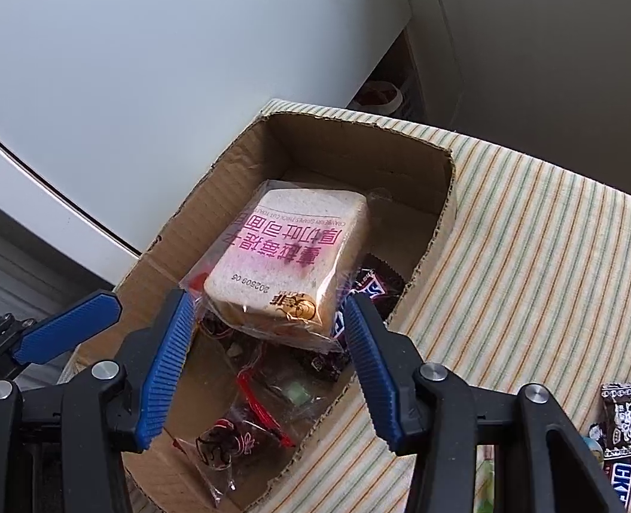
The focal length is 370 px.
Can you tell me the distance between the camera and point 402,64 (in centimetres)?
67.1

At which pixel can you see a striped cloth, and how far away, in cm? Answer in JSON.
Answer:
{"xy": [562, 283], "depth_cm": 19.9}

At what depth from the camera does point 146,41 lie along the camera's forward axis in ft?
0.857

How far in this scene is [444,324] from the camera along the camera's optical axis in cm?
21.9

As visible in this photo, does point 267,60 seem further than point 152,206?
Yes

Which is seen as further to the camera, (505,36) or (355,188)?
(505,36)

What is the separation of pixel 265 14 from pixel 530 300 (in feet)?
1.244

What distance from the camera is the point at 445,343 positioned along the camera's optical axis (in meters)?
0.214

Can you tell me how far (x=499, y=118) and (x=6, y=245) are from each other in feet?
2.821

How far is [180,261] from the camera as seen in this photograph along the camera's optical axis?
27.2cm

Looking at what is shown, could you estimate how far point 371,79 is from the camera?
67.0cm

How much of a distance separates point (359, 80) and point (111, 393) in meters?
0.561

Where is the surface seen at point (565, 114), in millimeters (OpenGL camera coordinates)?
(472, 235, -529)

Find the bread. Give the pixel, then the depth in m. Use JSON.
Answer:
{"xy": [293, 258], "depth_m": 0.211}

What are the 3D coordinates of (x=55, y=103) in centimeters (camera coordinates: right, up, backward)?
(-20.7, 11.9, -22.3)

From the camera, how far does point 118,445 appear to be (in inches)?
2.46

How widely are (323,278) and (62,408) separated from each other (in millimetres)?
150

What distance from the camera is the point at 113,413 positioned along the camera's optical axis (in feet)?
0.214
